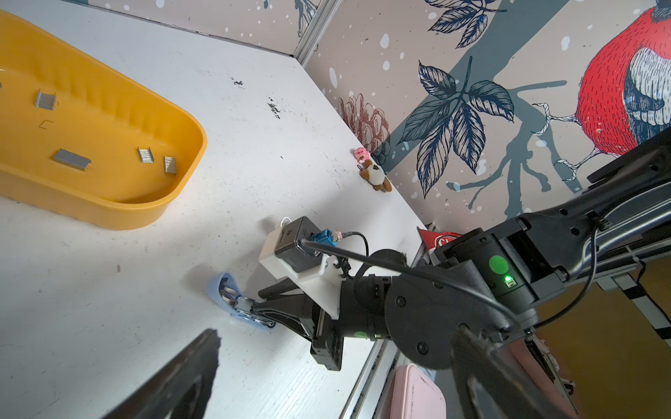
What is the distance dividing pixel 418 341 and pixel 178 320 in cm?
24.4

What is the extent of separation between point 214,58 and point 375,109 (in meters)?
0.475

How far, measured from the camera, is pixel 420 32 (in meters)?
0.640

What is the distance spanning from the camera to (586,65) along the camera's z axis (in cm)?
49.8

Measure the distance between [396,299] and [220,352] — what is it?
21.6 cm

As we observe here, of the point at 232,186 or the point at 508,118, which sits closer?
the point at 232,186

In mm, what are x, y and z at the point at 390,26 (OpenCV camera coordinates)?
(163, -479, 677)

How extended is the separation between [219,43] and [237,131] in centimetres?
27.7

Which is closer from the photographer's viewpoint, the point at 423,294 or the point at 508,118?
the point at 423,294

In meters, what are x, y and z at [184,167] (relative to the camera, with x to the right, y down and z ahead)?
(-0.208, -0.047, 0.327)

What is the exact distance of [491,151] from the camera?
2.100 ft

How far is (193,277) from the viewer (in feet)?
0.921

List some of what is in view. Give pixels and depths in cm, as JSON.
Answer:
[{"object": "tray", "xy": [108, 214], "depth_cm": 22.6}]

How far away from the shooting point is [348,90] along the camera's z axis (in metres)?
0.809

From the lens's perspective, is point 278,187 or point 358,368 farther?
point 278,187

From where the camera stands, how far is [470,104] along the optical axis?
63.1 centimetres

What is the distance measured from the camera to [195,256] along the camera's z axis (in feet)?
0.962

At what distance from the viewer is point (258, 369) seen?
0.272 meters
